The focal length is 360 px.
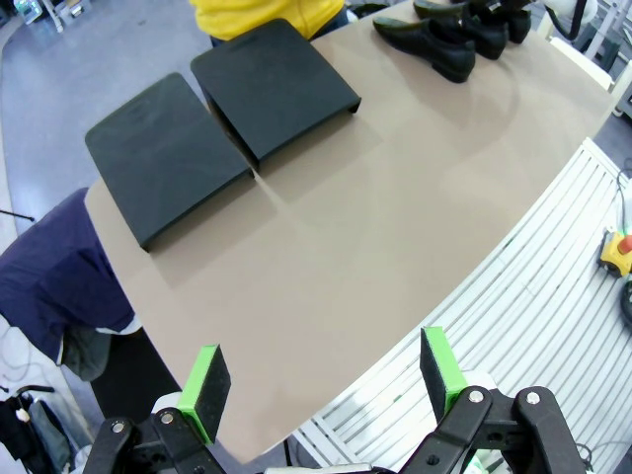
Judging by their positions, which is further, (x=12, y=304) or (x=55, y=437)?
(x=55, y=437)

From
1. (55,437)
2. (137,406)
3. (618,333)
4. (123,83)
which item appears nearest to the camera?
(618,333)

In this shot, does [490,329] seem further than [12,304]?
No

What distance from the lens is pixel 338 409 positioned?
0.602m

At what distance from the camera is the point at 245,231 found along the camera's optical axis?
57.8 centimetres

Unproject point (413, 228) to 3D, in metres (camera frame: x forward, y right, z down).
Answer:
(0.569, 0.149, -0.023)

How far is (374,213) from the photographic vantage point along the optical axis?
0.582 m

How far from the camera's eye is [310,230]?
57.5cm

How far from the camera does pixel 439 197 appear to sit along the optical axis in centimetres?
58.8

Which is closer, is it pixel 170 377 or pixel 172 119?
pixel 172 119

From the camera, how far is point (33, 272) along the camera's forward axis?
0.776 meters

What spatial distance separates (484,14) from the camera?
662 mm

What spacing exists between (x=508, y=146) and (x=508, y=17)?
39.5cm

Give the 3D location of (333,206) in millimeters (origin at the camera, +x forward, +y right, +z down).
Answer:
(589, 20, -59)

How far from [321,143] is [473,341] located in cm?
47.0

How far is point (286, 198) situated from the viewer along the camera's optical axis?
1.958 feet

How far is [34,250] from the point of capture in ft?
2.551

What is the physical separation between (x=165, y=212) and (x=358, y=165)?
0.334 metres

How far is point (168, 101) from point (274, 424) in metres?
0.551

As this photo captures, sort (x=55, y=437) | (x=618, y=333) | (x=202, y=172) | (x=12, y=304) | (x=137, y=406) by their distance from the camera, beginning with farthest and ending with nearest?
(x=55, y=437), (x=137, y=406), (x=12, y=304), (x=618, y=333), (x=202, y=172)

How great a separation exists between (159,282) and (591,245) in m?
0.918

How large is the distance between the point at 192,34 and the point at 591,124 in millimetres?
2624

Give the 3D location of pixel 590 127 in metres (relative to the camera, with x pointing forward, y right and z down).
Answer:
(0.645, 0.631, -0.270)
